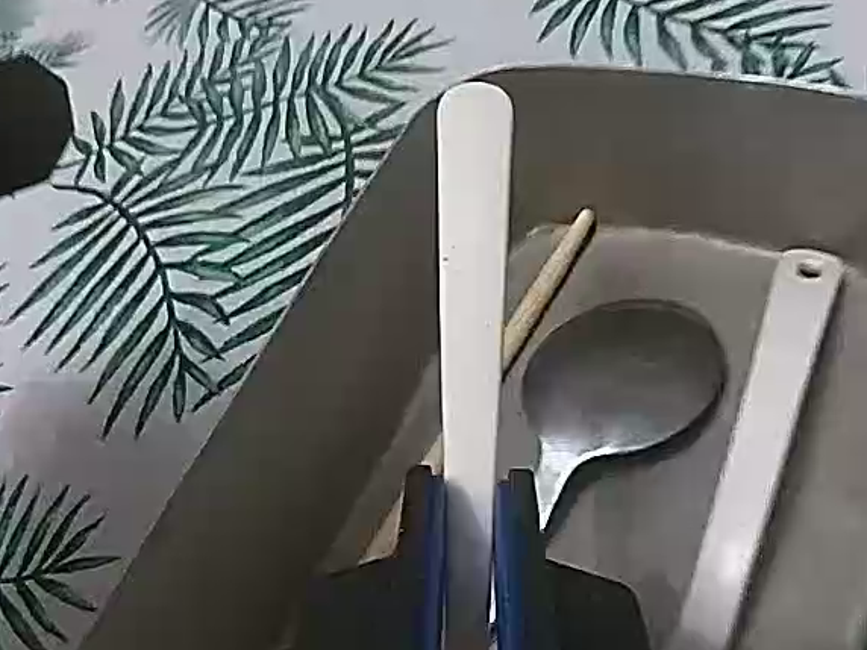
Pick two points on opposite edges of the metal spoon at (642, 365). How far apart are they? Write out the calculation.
Physical span: about 4.7 cm
Edge pixels: (540, 439), (705, 321)
Span in the image = sqrt((705 - 540)^2 + (439 - 321)^2) = 203 px
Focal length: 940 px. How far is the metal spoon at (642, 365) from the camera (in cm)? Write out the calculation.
Distance from the camera = focal length * physical span / span in the image = 940 * 4.7 / 203 = 21.8 cm
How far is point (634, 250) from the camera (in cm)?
23.7
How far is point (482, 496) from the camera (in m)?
0.125
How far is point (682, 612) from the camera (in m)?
0.174
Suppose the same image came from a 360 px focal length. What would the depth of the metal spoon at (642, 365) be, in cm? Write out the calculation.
Distance from the camera = focal length * physical span / span in the image = 360 * 4.7 / 203 = 8.3 cm
